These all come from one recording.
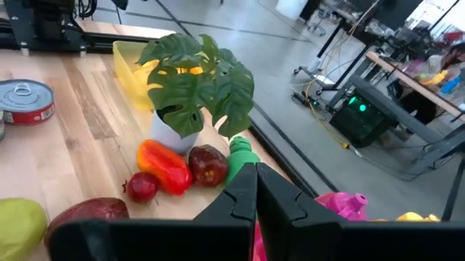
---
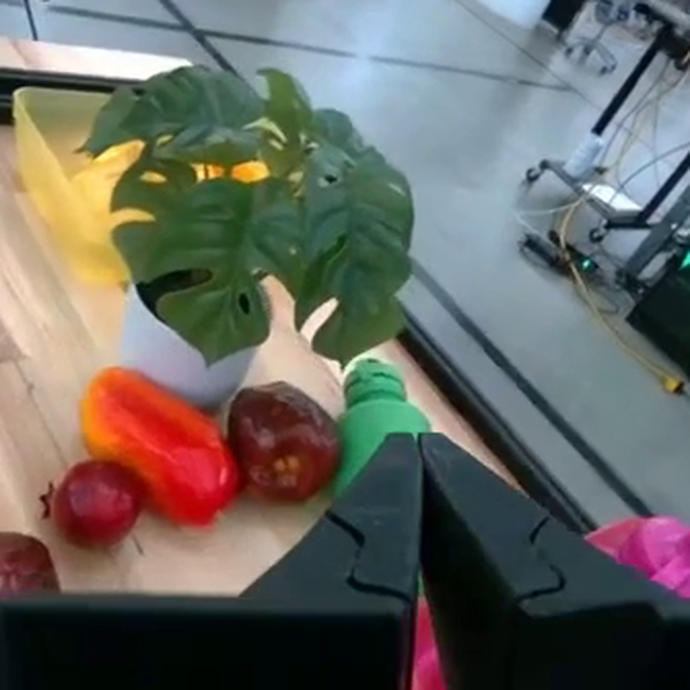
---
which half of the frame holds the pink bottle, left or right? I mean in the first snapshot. right
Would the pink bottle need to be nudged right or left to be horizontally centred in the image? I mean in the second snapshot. left
